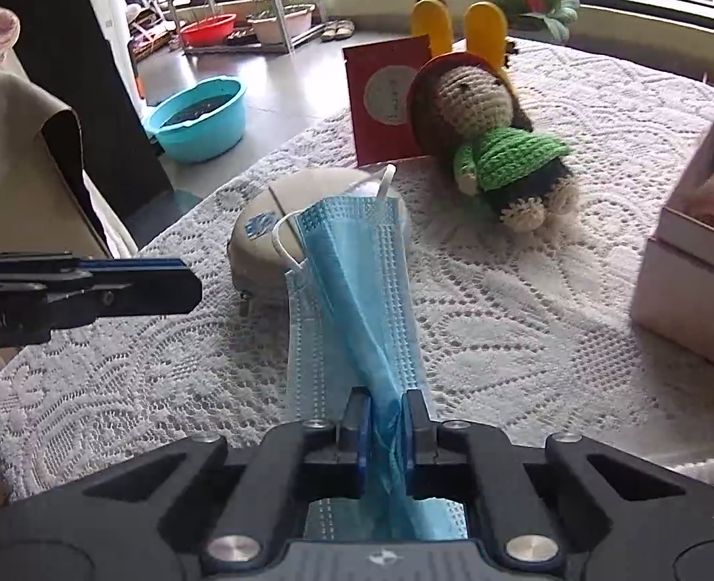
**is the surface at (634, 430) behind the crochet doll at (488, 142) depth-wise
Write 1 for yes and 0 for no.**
0

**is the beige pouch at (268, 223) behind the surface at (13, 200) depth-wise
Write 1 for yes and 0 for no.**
0

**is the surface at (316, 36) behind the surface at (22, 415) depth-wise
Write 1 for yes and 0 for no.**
1

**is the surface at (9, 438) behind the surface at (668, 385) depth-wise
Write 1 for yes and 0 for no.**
1

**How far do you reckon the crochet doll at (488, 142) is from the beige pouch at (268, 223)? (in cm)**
13.4 cm.

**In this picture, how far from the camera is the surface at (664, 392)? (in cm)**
18.8 cm.

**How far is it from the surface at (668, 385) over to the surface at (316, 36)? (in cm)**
252.8 cm.

